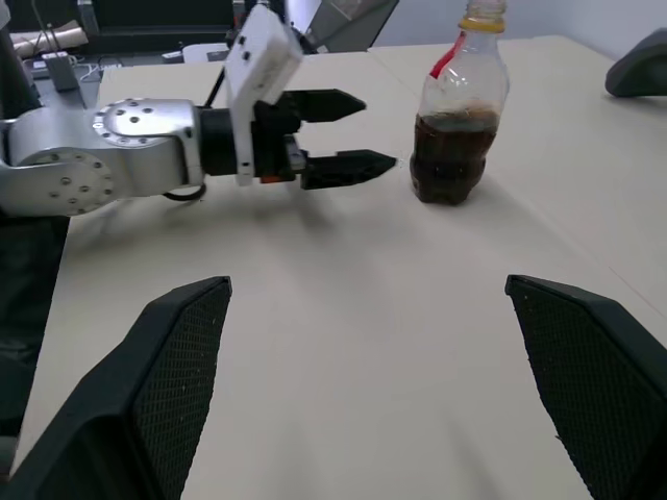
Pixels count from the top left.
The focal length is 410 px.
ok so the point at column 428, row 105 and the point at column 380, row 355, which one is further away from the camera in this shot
The point at column 428, row 105
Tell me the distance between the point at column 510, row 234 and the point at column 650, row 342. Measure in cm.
About 29.4 centimetres
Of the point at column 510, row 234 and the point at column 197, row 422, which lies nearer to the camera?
The point at column 197, row 422
